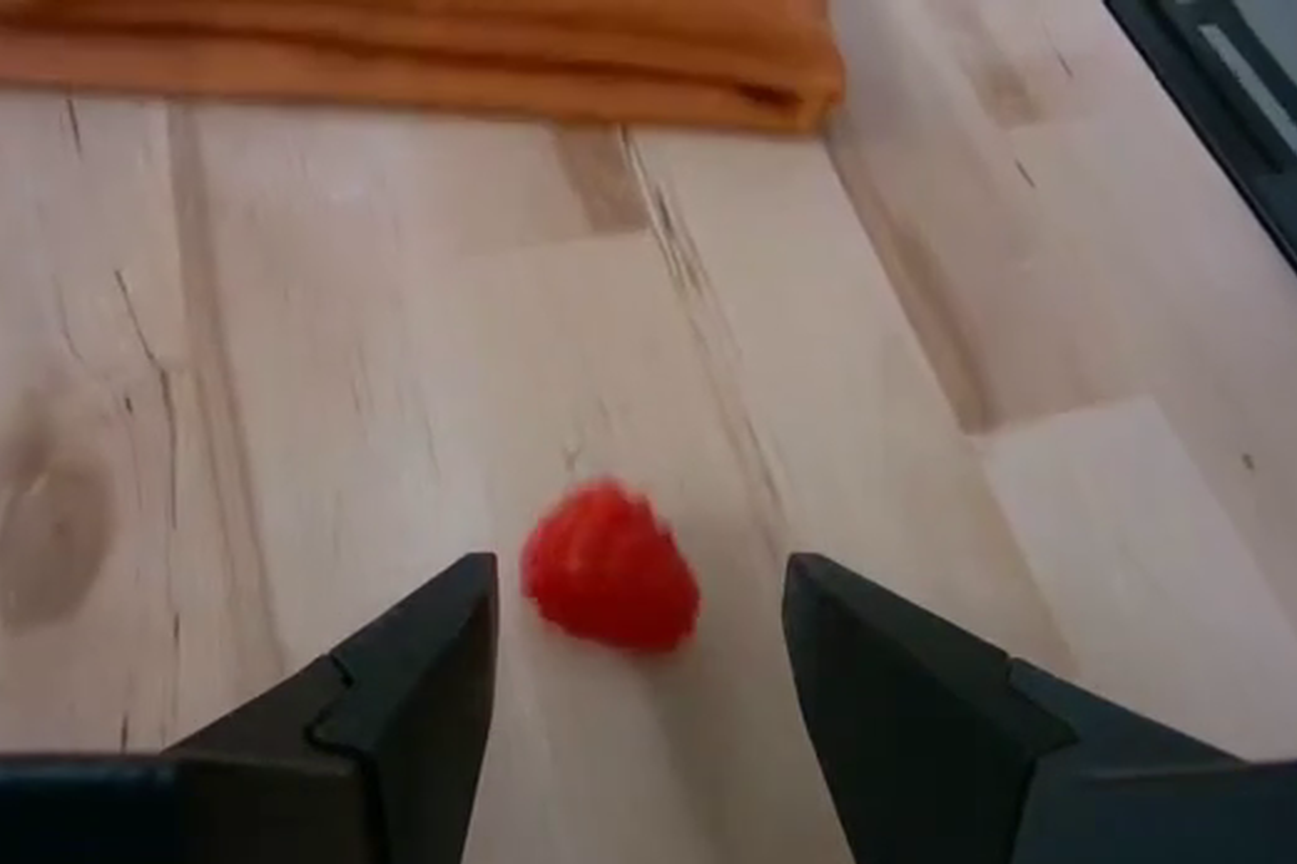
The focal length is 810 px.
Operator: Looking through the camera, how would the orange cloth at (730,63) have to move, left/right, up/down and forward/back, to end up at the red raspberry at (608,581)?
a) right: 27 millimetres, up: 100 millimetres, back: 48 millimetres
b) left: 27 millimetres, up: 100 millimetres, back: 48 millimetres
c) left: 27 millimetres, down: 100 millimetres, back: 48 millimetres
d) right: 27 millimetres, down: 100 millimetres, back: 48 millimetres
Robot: c
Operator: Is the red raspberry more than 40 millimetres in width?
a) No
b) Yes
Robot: a
